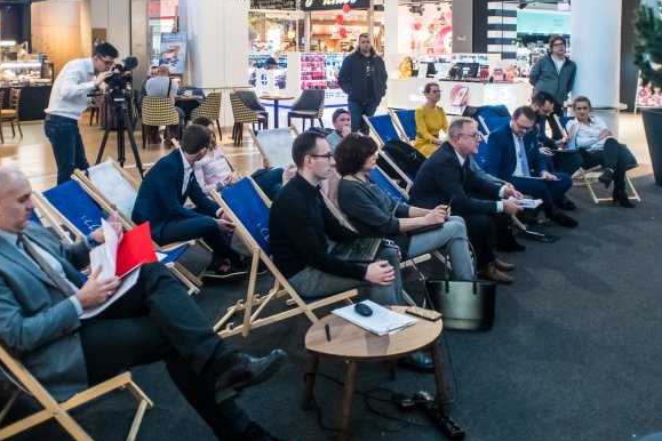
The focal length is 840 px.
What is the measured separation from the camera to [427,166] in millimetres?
5262

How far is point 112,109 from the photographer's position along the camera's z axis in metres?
9.68

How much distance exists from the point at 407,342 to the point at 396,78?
15.8 m

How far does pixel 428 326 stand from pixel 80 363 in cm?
137

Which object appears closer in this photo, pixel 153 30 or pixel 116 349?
pixel 116 349

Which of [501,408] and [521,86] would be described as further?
[521,86]

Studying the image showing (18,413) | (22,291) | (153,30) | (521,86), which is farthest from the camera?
(521,86)

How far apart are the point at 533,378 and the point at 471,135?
1868 millimetres

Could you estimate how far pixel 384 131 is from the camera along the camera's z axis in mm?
8027

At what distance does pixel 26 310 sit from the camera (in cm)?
265

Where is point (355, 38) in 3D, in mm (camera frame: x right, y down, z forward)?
(656, -5076, 23528)

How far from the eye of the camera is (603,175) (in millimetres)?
8256

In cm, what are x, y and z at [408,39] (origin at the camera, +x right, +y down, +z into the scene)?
(207, -485, 2275)

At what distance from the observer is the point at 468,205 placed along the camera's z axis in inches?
201

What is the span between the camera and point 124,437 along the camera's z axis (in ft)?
10.2

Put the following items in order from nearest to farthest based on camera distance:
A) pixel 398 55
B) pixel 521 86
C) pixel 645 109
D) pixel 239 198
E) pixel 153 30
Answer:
pixel 239 198, pixel 645 109, pixel 153 30, pixel 521 86, pixel 398 55

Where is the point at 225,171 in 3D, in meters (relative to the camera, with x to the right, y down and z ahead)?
(-0.74, -0.34, 5.88)

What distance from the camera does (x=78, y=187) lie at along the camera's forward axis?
15.7ft

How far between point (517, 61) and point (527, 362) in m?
16.4

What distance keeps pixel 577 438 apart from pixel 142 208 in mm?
2804

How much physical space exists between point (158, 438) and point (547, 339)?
213 centimetres

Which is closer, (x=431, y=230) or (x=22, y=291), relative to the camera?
(x=22, y=291)

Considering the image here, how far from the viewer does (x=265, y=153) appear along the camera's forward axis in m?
6.60
